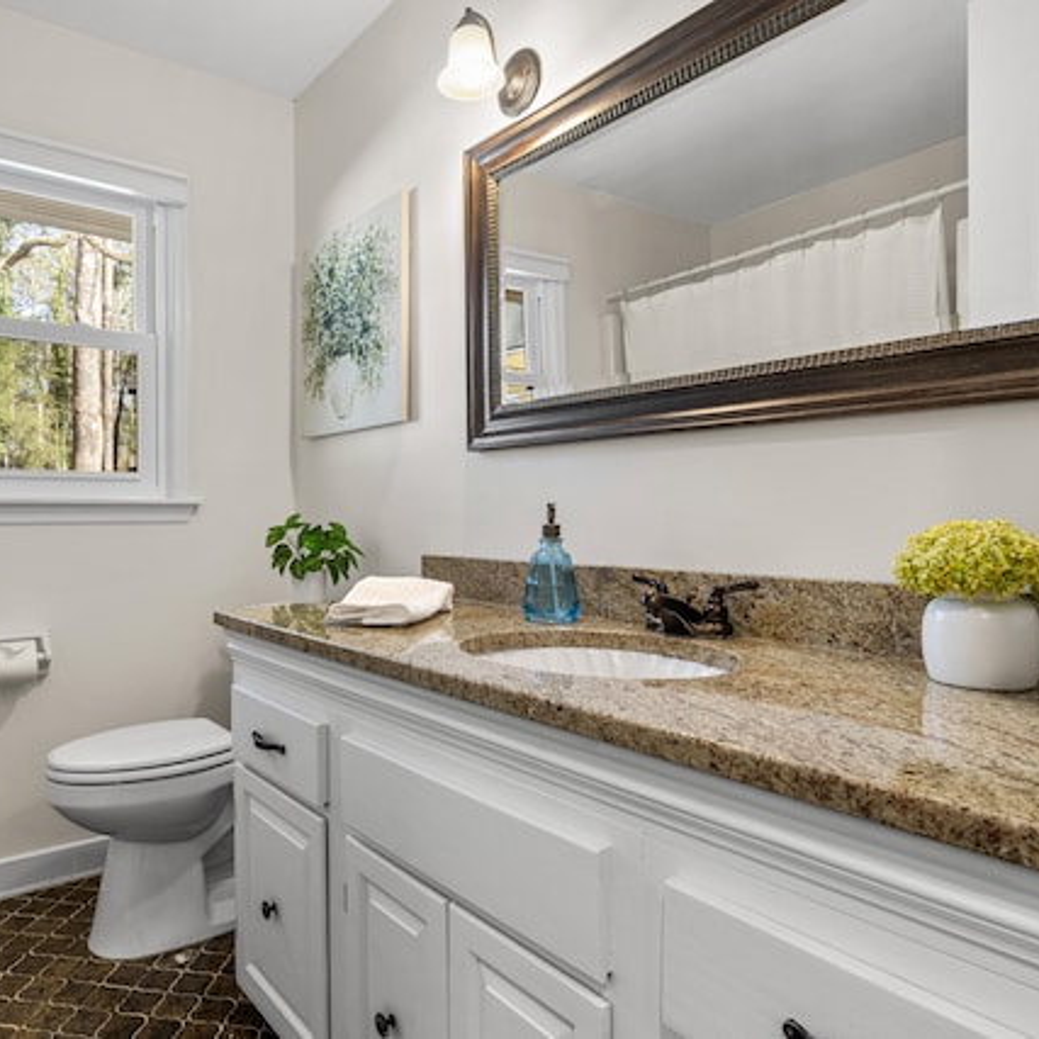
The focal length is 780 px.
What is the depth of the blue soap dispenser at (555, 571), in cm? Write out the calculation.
Edges: (551, 502), (551, 625)
Physical size: about 23.8 cm
Size in pixels = 625 - 502 = 123 px
Depth = focal length * physical size / size in pixels = 780 * 23.8 / 123 = 150.9 cm
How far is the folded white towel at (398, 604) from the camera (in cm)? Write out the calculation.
Edges: (330, 605), (453, 605)
Physical size: about 24.2 cm
Size in pixels = 453 - 330 = 123 px
Depth = focal length * physical size / size in pixels = 780 * 24.2 / 123 = 153.5 cm
